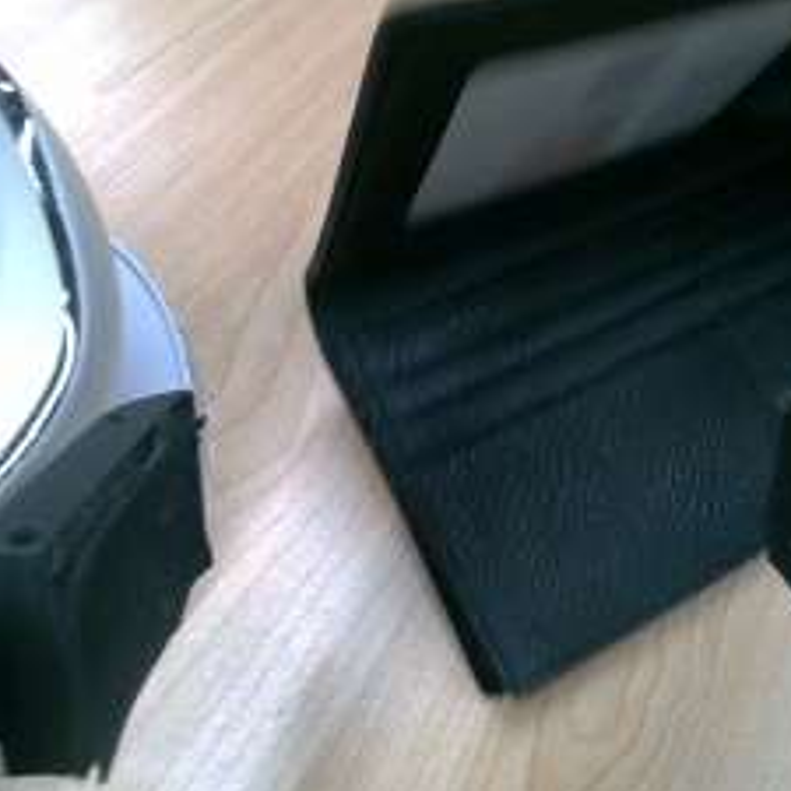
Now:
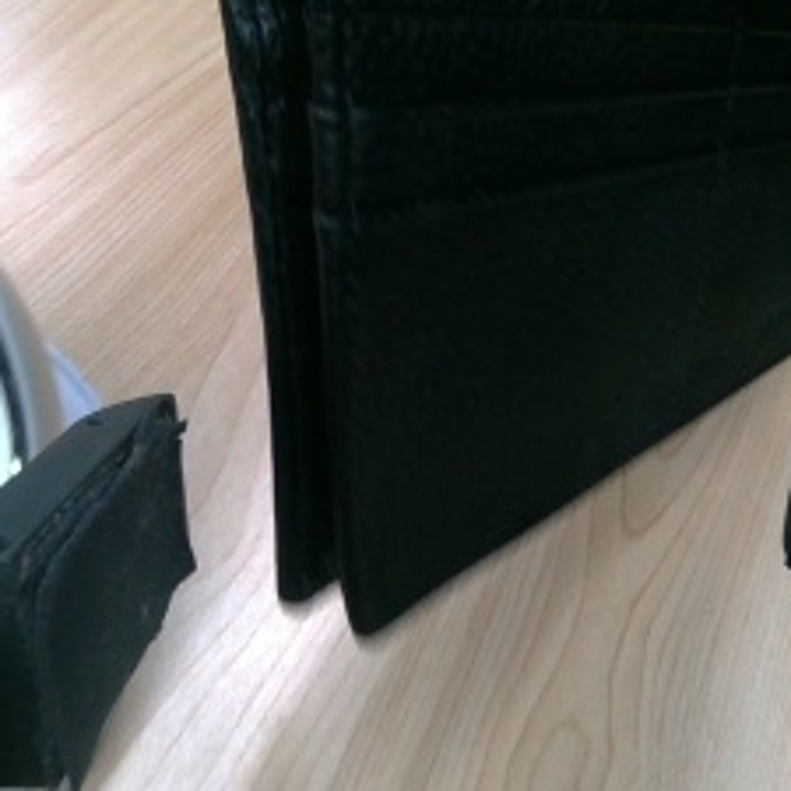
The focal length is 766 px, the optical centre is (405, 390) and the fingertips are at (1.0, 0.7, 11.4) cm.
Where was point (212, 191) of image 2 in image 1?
[282, 101]
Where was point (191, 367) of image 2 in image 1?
[254, 271]
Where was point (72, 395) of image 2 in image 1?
[137, 291]
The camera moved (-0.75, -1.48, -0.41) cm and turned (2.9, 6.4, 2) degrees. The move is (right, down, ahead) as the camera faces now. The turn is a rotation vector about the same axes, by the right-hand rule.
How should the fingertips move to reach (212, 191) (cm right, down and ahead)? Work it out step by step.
In image 1: (282, 101)
Lens distortion: small
Corrected for the turn = (282, 101) rotated by (-2.9, -6.4, -2) degrees = (186, 144)
Shift in y = 144 - 191 = -47 px
Pixels from centre = 144 - 390 = -246 px
Depth = (focal length × move down - pixels from centre × move ahead) / shift = (766 × (-1.48) - (-246) × (-0.41)) / (-47) = (-1133.68 - 100.86) / (-47) = -1234.54 / (-47) = 26.3 cm
Right of the camera = (x - centre x) × depth / focal length = (212 - 405) × 26.3 / 766 = -6.6 cm
Down from the camera = (y - centre y) × depth / focal length = (191 - 390) × 26.3 / 766 = -6.8 cm
From the fingertips = (right, down, depth) - fingertips = (-6.6, -6.8, 26.3) - (1.0, 0.7, 11.4) = (-7.6, -7.5, 14.9) cm
Between the fingers? no
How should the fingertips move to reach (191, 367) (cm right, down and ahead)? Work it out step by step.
In image 1: (254, 271)
Lens distortion: small
Corrected for the turn = (254, 271) rotated by (-2.9, -6.4, -2) degrees = (160, 315)
Shift in y = 315 - 367 = -52 px
Pixels from centre = 315 - 390 = -75 px
Depth = (focal length × move down - pixels from centre × move ahead) / shift = (766 × (-1.48) - (-75) × (-0.41)) / (-52) = (-1133.68 - 30.75) / (-52) = -1164.43 / (-52) = 22.4 cm
Right of the camera = (x - centre x) × depth / focal length = (191 - 405) × 22.4 / 766 = -6.3 cm
Down from the camera = (y - centre y) × depth / focal length = (367 - 390) × 22.4 / 766 = -0.7 cm
From the fingertips = (right, down, depth) - fingertips = (-6.3, -0.7, 22.4) - (1.0, 0.7, 11.4) = (-7.3, -1.4, 11.0) cm
Between the fingers? no
